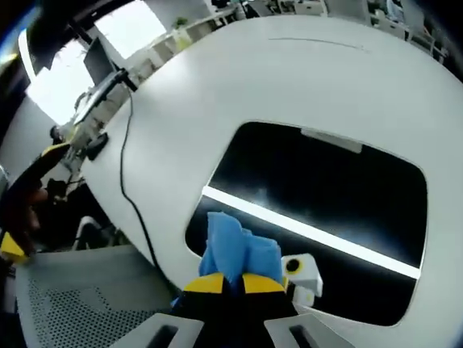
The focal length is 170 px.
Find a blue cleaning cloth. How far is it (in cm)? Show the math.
Pixel: (236, 252)
Edge pixels: (206, 245), (281, 257)
Apparent size = sqrt((281 - 206)^2 + (257 - 245)^2) = 76 px
Physical size ≈ 5.4 cm
Depth = focal length * physical size / apparent size = 170 * 5.4 / 76 = 12.1 cm
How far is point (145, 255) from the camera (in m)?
0.17
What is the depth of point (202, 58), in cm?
37.6
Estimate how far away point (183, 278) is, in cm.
14.8
